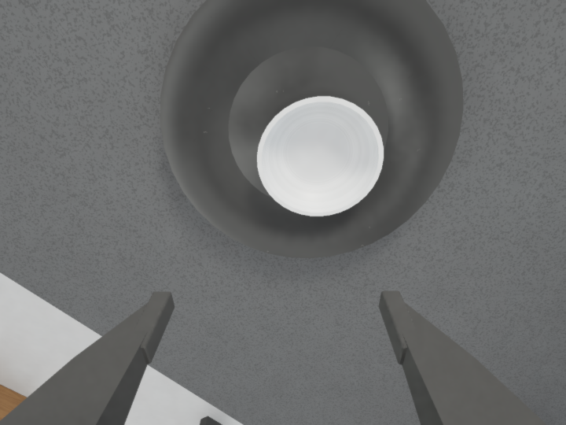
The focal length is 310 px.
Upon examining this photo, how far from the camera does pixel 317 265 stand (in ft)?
0.913

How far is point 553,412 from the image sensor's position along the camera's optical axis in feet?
1.270

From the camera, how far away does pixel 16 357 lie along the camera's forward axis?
1828 millimetres

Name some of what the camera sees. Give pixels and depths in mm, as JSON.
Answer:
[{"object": "plate", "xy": [287, 65], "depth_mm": 193}, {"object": "bowl", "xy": [320, 156], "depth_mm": 218}]

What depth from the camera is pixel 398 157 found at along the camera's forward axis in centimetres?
21.6

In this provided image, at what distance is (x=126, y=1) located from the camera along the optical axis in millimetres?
182

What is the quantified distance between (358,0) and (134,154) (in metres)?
0.179

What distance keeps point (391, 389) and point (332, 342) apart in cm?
11.5

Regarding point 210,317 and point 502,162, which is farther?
point 210,317

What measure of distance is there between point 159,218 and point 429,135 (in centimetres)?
21.4

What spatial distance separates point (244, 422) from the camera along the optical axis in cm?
41.9

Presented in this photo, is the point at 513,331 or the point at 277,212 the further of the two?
the point at 513,331

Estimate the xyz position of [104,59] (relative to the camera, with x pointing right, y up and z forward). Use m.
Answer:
(-0.115, 0.098, 0.198)

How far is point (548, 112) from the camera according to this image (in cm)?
20.7

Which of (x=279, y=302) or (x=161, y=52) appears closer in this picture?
(x=161, y=52)

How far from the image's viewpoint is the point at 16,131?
0.223 metres

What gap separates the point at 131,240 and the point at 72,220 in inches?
1.95

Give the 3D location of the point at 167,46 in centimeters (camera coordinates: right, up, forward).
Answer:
(-7.3, 10.4, 19.3)
